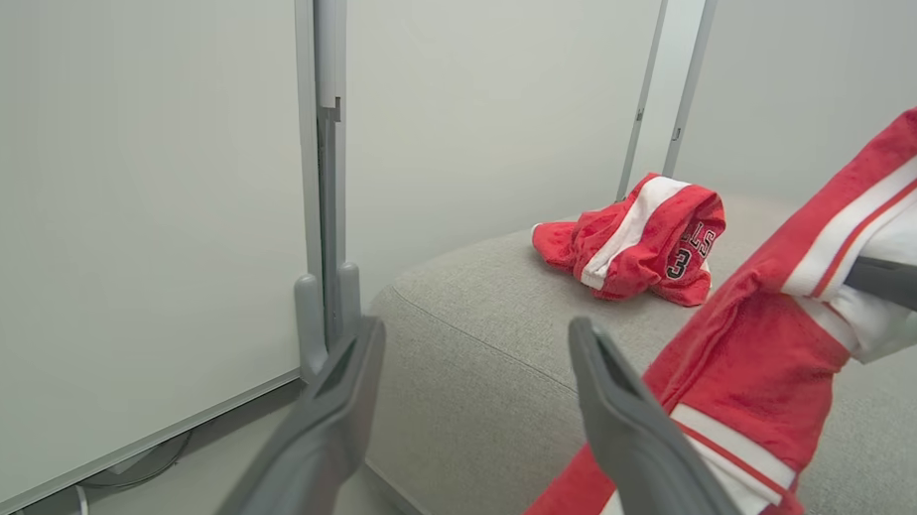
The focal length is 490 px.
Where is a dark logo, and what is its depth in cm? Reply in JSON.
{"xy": [679, 263], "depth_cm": 47.4}
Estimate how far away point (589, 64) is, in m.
1.13
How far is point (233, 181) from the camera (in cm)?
61.6
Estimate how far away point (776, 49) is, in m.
1.16
